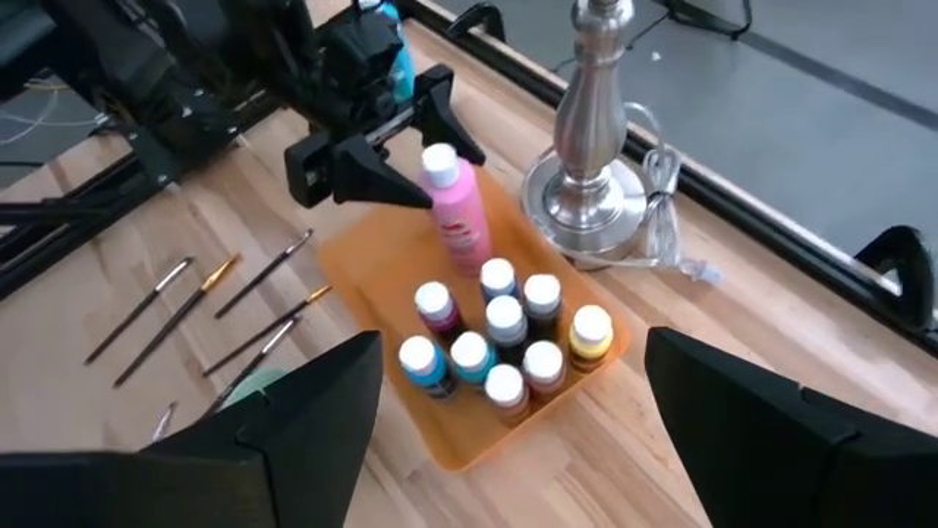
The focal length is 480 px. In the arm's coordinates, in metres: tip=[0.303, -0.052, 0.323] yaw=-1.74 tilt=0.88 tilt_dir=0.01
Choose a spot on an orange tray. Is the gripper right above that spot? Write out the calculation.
Orange tray: at (374, 286)
Where the gripper would land: (575, 475)
Offset right in the image ≈ -0.197 m
Offset up in the image ≈ 0.189 m
Image right, in the arm's axes = (cos(yaw), sin(yaw)) = (cos(-1.74), sin(-1.74)) = (-0.168, -0.986)
Image up, in the arm's axes = (-sin(yaw), cos(yaw)) = (0.986, -0.168)
Move = offset right × image right + offset up × image up = -0.197 × (-0.168, -0.986) + 0.189 × (0.986, -0.168) = (0.219, 0.162) m
Target = tip + move = (0.303, -0.052) + (0.219, 0.162) = (0.522, 0.110) m
Distance to move = √(0.219² + 0.162²) = 0.272 m
Lined up (within 0.02 m)? 0.272 ≥ 0.02, so no
